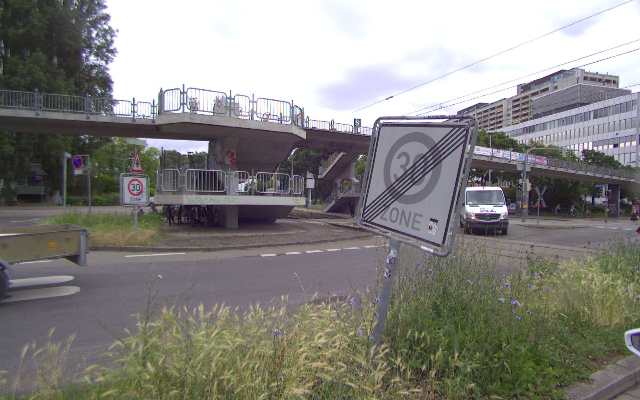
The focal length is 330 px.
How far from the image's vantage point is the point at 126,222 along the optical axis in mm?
13094

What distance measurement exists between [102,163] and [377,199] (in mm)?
83705

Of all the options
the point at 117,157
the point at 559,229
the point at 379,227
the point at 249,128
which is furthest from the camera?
the point at 117,157

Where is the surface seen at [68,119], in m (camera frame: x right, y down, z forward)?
(-14.05, -4.39, 18.14)

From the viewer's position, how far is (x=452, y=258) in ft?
27.2

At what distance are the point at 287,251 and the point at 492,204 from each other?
11.7 m

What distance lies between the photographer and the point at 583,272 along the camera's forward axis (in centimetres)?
459

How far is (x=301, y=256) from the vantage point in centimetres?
838

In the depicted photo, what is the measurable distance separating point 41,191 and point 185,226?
44081 millimetres

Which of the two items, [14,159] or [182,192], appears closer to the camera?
[182,192]

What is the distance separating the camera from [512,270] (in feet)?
23.2

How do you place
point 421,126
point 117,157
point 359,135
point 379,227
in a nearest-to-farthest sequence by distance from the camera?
point 421,126 < point 379,227 < point 359,135 < point 117,157

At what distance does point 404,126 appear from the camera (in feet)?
8.15

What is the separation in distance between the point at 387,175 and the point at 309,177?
47.6 m

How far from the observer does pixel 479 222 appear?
15616 millimetres

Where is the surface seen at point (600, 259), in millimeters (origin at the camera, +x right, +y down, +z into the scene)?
(3725, 735, 4389)

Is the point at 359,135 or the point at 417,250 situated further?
the point at 359,135

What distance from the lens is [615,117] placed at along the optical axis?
256ft

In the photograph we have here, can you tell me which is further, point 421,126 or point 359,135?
point 359,135

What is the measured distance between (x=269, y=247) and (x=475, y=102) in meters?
8.47

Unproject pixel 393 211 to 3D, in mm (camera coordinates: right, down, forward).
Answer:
(544, 68, 2507)

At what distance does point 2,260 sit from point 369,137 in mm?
22865

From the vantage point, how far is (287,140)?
15.7 m
